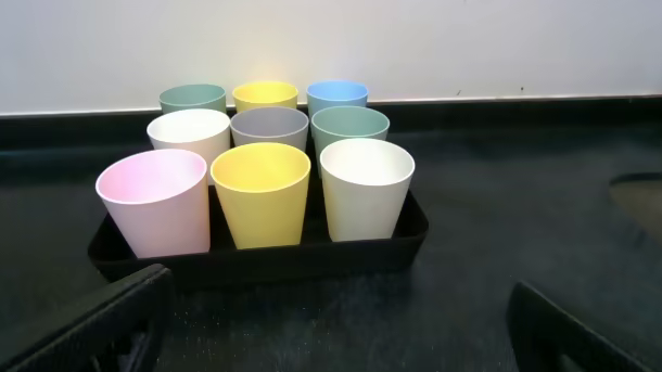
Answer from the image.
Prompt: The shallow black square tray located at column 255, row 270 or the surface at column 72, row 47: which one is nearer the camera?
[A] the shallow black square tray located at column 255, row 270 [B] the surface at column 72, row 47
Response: A

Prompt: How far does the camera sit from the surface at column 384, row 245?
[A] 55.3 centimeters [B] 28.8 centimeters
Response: B

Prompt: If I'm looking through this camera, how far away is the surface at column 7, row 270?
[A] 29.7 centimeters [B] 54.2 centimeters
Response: A

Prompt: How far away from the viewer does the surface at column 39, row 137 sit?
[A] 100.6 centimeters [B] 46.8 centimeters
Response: B

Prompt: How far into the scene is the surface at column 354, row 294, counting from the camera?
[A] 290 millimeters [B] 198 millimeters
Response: A

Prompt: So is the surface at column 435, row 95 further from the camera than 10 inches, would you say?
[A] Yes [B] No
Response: A

